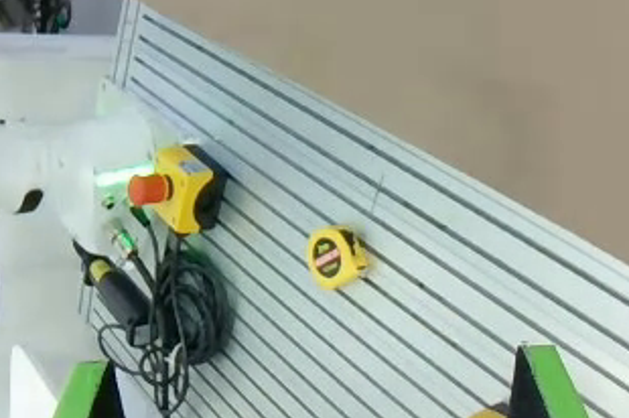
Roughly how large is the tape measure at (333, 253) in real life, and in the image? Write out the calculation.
Real size ≈ 5.6 cm
Edges: (322, 230), (348, 281)
Size in the image = √((348 - 322)² + (281 - 230)²) = 57 px
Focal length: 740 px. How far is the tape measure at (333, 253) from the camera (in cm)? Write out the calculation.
Distance = focal length · real size / size in the image = 740 · 5.6 / 57 = 72.7 cm
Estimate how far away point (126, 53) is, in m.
1.012
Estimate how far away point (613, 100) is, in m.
0.369
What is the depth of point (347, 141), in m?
0.707
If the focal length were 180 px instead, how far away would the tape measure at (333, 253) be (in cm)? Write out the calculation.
Distance = focal length · real size / size in the image = 180 · 5.6 / 57 = 17.7 cm
